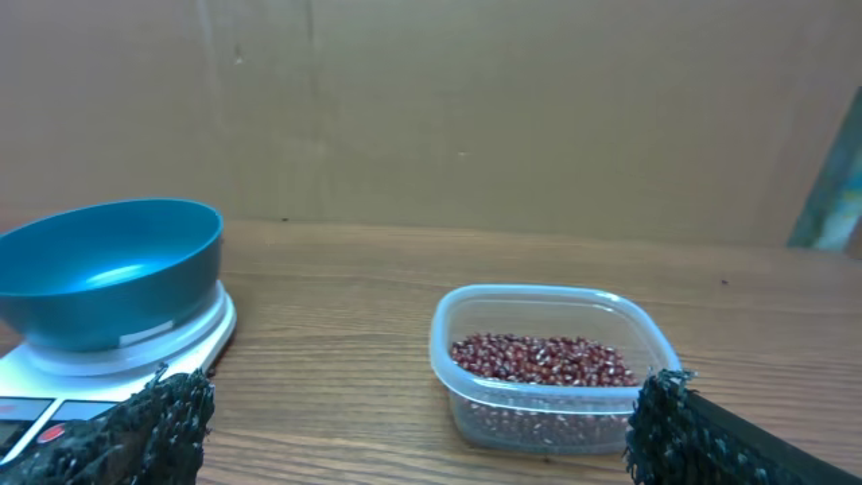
Someone sharing the camera's viewpoint is told to glance toward the white scale at (x=61, y=385). With 12 o'clock straight ahead, should they glance nearer 3 o'clock or 9 o'clock?
=> 9 o'clock
If this photo were rotated 360 degrees, which side would the blue bowl at (x=109, y=267) be on, left or right?
=> left
If you faced the camera, which of your ears, right or left, would be nearer to the blue bowl at (x=109, y=267)?
=> right
